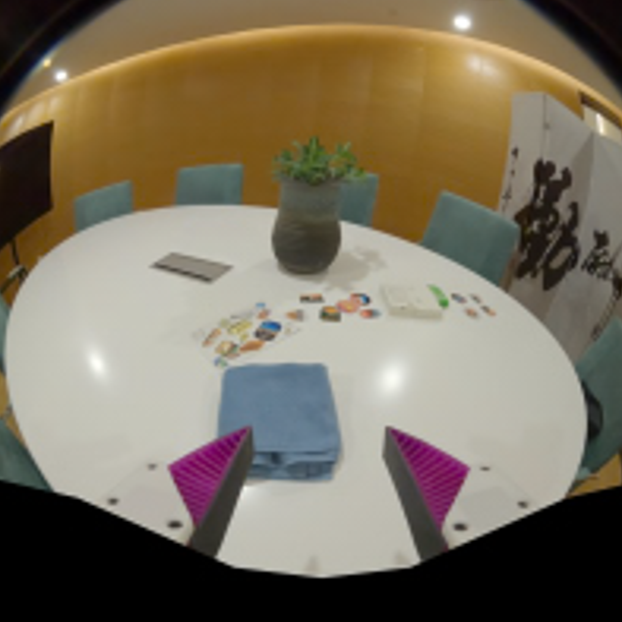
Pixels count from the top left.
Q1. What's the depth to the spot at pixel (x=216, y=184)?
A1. Close to 163.7 cm.

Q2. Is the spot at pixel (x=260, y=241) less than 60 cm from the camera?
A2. no

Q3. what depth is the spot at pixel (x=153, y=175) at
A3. Depth: 255.9 cm.

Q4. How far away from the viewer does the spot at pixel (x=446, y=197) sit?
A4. Roughly 129.7 cm from the viewpoint.

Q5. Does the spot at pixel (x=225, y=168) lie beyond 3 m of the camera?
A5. no

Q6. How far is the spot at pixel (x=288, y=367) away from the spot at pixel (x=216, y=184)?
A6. Approximately 162.8 cm.

